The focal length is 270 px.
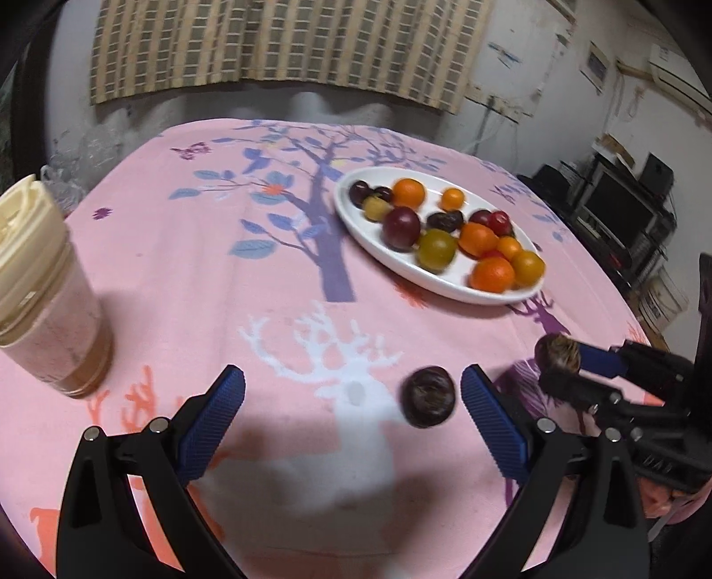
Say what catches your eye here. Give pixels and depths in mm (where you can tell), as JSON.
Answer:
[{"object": "dark wrinkled round fruit", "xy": [428, 397], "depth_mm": 149}, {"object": "white oval plate", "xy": [356, 223]}, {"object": "pink deer-print tablecloth", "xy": [200, 276], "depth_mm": 191}, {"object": "plastic jar", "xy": [49, 294]}]

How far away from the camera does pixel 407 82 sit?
68.7 cm

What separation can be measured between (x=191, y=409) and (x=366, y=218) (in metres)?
0.256

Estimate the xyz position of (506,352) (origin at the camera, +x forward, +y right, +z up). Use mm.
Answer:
(207, 133, -51)

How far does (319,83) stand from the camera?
764 mm

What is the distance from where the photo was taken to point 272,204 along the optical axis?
27.9 centimetres

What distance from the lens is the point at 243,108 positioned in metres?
0.768

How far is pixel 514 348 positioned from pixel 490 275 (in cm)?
6.9

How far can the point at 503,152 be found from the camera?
3.482 feet

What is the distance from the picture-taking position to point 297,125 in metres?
0.498

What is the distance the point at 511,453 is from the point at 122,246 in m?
0.308

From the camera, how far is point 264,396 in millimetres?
145

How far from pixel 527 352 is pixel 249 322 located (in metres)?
0.237

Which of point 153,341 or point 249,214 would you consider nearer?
point 153,341

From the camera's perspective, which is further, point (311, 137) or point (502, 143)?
point (502, 143)

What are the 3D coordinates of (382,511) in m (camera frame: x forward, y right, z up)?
(0.112, 0.016, -0.117)

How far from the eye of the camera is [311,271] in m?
0.223

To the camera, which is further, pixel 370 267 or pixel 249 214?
pixel 249 214
